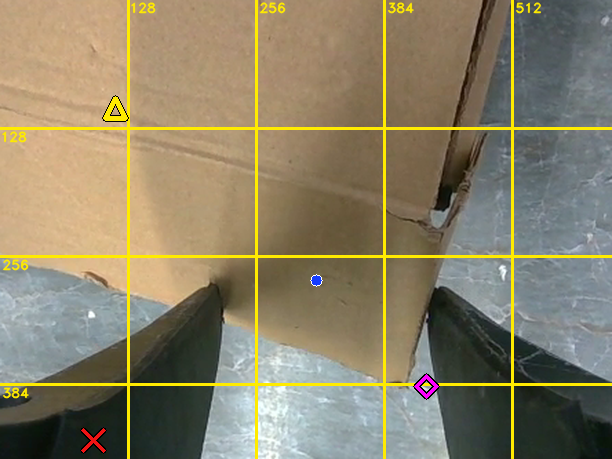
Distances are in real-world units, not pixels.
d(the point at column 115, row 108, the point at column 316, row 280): 6 cm
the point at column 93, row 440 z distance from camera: 7 cm
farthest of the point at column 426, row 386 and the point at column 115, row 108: the point at column 426, row 386
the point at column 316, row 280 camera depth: 14 cm
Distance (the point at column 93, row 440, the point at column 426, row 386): 19 cm
